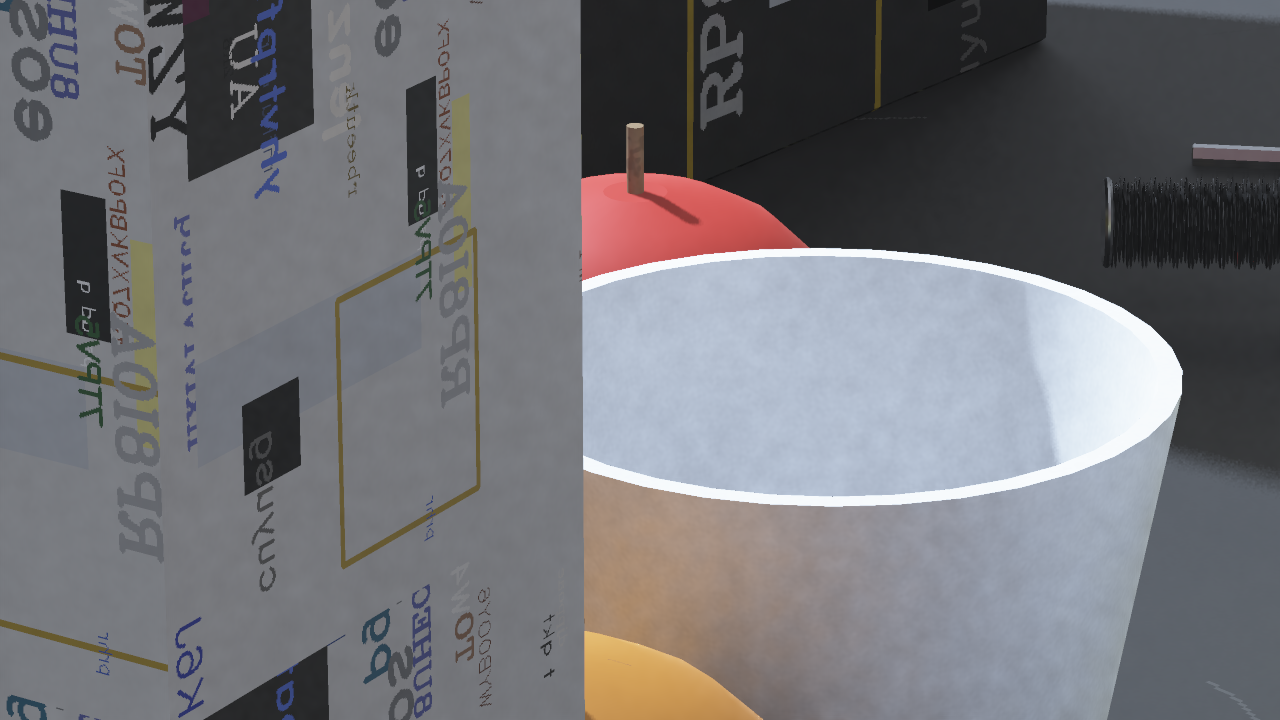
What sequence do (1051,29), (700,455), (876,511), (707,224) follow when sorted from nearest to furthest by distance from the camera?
1. (876,511)
2. (700,455)
3. (707,224)
4. (1051,29)

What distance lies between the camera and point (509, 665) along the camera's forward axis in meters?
0.50

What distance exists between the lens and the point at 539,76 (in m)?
0.49

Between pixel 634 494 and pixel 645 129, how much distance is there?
1.044 ft

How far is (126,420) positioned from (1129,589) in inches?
9.47

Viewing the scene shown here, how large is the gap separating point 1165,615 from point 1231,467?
0.195ft

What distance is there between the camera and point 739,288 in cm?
70.6

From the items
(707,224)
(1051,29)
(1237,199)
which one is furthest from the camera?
(1051,29)

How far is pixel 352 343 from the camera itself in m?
0.47

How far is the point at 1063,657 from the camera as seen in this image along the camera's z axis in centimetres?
65.2

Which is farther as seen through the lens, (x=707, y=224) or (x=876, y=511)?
(x=707, y=224)

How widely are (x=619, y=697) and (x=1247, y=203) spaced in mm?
324

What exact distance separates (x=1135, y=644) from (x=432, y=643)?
0.987 feet

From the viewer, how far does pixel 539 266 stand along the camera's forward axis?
0.49 metres

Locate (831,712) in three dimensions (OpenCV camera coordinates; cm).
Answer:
(2.3, 4.2, 64.2)

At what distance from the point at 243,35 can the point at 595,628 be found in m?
0.21

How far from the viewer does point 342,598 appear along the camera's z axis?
0.47 meters

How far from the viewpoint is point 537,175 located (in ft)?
1.60

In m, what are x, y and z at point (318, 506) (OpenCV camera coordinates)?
(-0.028, 0.013, 0.468)

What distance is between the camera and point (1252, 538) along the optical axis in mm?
812

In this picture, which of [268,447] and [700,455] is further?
[700,455]

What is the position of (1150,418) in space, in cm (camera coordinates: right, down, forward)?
(6.2, 0.7, 65.2)

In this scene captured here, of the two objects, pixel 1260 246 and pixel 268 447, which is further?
pixel 1260 246
